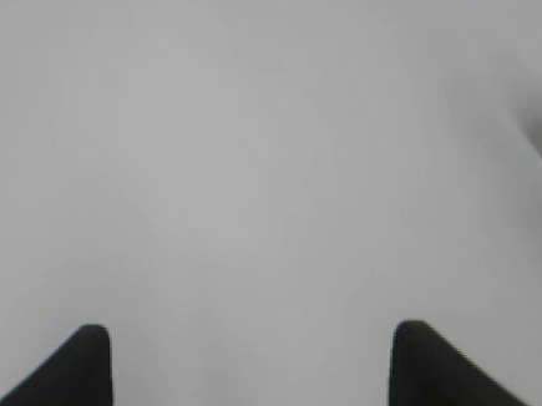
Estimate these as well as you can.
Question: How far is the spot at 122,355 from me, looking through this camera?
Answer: Maybe 37.1 cm.

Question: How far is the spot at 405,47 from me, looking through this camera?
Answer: Maybe 59.3 cm.

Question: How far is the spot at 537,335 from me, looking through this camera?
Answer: Maybe 38.4 cm.

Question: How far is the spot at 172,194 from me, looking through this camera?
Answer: Maybe 46.1 cm.

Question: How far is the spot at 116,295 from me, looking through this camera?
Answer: Maybe 39.9 cm.

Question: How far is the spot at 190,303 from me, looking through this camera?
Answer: Maybe 39.6 cm.

